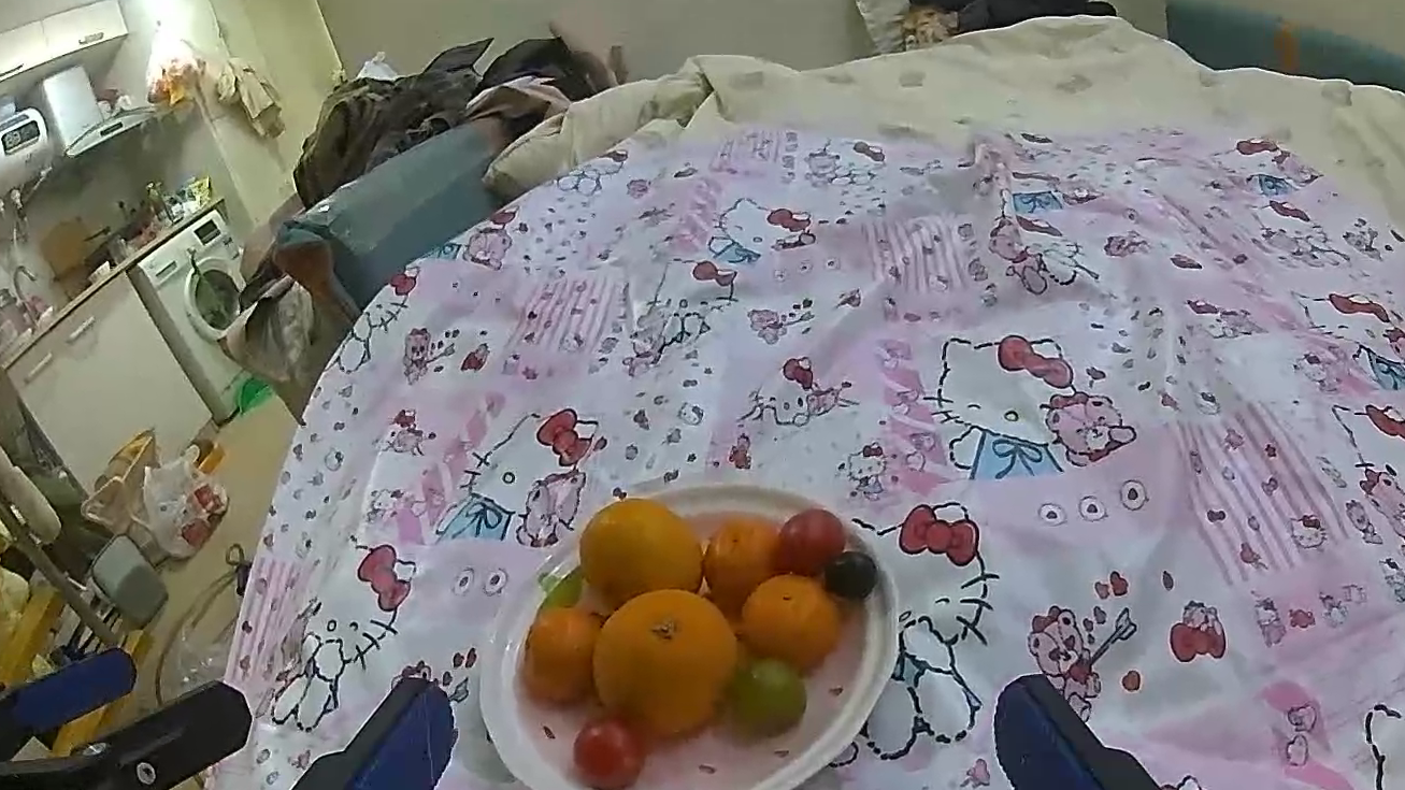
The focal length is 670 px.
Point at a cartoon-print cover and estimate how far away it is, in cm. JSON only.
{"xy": [1176, 436], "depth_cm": 29.2}
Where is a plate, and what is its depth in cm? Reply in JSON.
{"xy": [716, 776], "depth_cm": 25.8}
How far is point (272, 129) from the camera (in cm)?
215.6
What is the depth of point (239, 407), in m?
2.18
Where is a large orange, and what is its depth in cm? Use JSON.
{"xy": [669, 650], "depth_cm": 25.9}
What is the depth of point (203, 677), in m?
1.07
